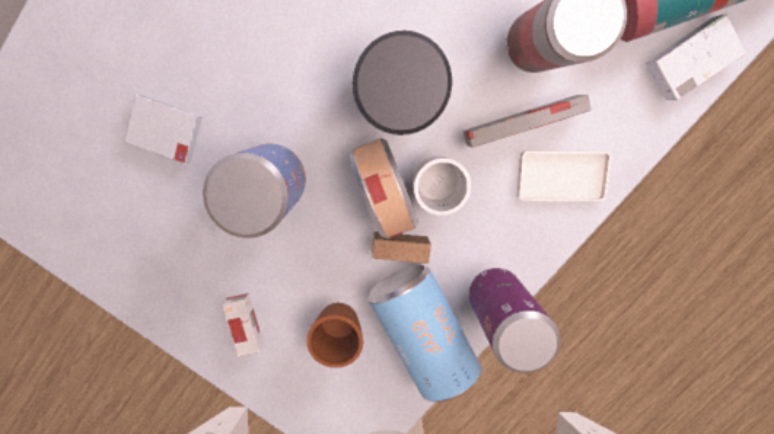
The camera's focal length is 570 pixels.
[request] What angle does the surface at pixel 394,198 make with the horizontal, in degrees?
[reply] Approx. 7 degrees
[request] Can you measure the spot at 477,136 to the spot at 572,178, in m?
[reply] Approx. 0.110 m
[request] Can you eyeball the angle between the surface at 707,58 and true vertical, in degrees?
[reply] Approx. 90 degrees
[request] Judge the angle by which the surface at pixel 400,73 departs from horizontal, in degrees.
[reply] Approx. 0 degrees
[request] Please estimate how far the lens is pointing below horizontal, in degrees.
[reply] Approx. 79 degrees
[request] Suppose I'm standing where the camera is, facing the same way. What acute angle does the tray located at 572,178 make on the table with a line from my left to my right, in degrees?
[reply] Approx. 1 degree
